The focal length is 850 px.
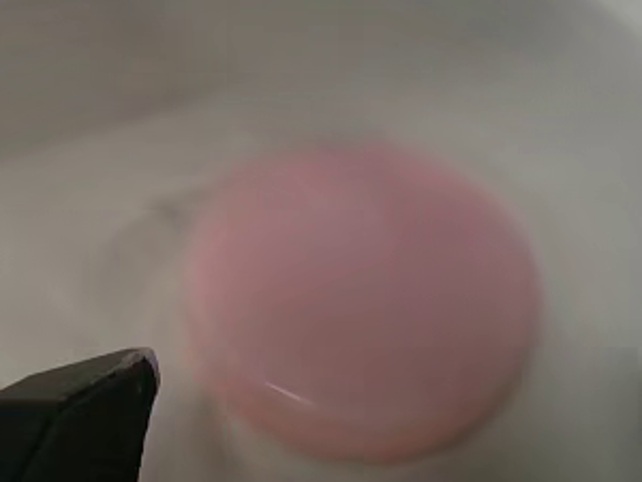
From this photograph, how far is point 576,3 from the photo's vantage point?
19.9cm

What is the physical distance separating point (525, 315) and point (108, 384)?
0.07 meters

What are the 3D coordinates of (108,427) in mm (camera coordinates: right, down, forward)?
(-22, 19, 85)

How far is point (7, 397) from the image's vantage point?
3.06 inches

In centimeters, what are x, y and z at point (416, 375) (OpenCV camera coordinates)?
(1.4, 2.0, 12.2)

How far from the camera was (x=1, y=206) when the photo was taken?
0.14 meters

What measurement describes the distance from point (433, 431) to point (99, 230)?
0.203 ft

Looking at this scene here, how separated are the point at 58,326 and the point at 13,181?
32 millimetres

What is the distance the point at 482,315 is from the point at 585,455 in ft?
0.09

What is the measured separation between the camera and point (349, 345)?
12.4 centimetres

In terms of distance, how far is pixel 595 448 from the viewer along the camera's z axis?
12.0 centimetres

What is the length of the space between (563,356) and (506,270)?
0.67 inches

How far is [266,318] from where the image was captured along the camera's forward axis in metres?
0.13

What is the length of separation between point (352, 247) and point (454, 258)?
0.056 ft

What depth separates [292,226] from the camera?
0.449 feet

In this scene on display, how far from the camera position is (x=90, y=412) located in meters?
0.08

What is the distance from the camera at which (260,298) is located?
0.418 feet

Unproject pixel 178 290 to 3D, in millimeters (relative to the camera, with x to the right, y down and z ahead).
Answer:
(-22, 8, 130)
